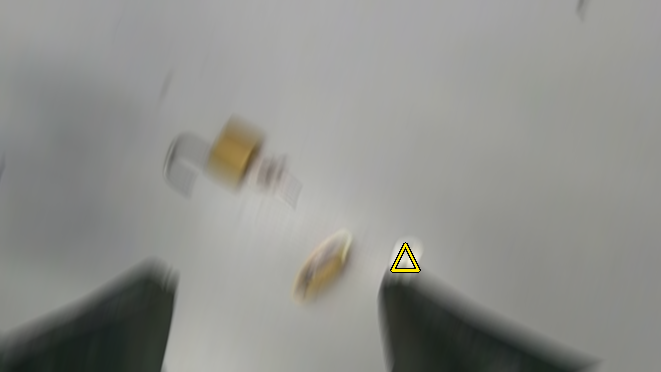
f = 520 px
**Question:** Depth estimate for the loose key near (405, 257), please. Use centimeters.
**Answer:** 37.5

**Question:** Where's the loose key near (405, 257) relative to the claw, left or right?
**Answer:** right

